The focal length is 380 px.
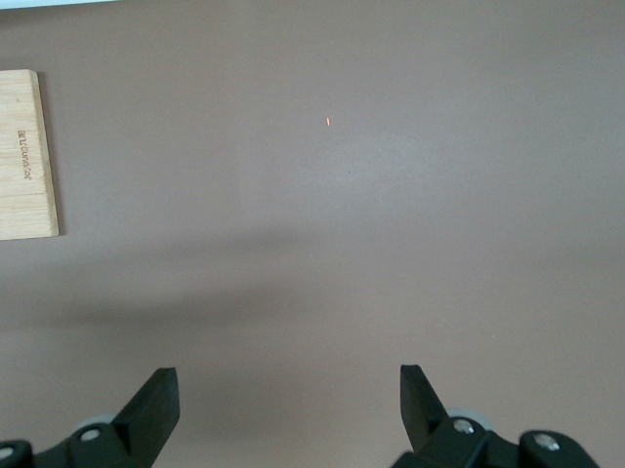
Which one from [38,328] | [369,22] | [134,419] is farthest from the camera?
[38,328]

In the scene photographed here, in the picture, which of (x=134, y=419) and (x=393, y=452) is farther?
(x=393, y=452)

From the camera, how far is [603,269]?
1.879ft

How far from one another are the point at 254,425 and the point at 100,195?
16.85 inches

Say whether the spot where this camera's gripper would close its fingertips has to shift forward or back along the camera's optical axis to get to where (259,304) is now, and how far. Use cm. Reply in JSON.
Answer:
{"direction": "forward", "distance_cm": 41.3}

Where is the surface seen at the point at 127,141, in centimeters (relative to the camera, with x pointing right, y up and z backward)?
(-27.5, 13.8, -55.2)

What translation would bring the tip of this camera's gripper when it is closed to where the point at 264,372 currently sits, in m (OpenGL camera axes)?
(-0.068, -0.155, -0.425)

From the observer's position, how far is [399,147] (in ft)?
1.817

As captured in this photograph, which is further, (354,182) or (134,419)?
(354,182)

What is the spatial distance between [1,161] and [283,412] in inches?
22.07

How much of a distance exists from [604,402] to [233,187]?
67.1 centimetres

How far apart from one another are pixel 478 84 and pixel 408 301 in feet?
1.103

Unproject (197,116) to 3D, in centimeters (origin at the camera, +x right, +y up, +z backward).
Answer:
(-17.0, 17.4, -54.8)

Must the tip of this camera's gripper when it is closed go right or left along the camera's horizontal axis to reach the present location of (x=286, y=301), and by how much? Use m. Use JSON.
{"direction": "left", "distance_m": 0.032}

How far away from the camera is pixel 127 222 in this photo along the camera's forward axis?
1.850 feet

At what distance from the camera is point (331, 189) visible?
560 mm

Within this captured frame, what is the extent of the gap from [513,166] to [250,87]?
40.3cm

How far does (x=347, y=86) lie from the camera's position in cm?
54.5

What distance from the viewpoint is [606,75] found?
1.782 feet

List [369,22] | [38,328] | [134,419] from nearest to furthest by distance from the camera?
[134,419], [369,22], [38,328]

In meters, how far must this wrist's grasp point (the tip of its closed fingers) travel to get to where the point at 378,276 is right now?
0.423

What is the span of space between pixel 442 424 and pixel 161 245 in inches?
20.96

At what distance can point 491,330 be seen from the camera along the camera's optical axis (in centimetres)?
58.2

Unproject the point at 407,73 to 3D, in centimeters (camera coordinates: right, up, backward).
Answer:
(13.4, 23.4, -54.3)

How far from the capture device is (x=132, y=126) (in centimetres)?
54.9

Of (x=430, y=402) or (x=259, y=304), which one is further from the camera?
(x=259, y=304)

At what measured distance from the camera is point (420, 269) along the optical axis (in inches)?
22.54
